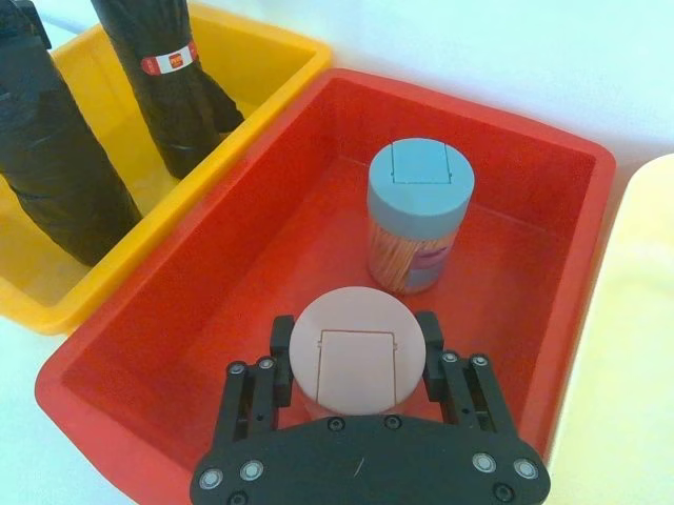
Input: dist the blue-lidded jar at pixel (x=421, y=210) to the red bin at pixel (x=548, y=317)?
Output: roughly 7 cm
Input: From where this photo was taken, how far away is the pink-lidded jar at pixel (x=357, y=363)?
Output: That's 15 cm.
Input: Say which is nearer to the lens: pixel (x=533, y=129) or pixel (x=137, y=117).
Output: Pixel (x=533, y=129) is closest.
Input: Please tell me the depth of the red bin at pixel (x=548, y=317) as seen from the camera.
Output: It's 17 cm away.
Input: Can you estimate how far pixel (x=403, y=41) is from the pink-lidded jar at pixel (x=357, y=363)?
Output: I'd say 21 cm.
